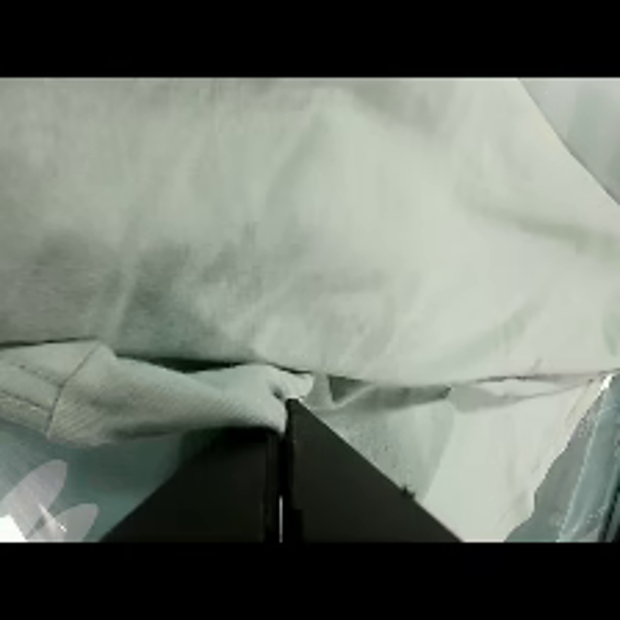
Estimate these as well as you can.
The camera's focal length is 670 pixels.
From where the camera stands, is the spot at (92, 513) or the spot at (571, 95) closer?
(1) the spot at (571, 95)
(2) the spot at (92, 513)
(2) the spot at (92, 513)

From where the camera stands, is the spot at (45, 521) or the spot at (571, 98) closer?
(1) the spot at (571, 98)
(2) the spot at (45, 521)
(2) the spot at (45, 521)

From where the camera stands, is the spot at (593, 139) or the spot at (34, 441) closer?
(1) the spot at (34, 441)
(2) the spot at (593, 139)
(1) the spot at (34, 441)

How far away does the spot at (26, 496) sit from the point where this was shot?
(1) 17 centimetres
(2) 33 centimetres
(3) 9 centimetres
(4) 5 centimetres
(1) 17 centimetres

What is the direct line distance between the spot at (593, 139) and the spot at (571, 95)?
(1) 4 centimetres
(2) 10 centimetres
(1) 4 centimetres

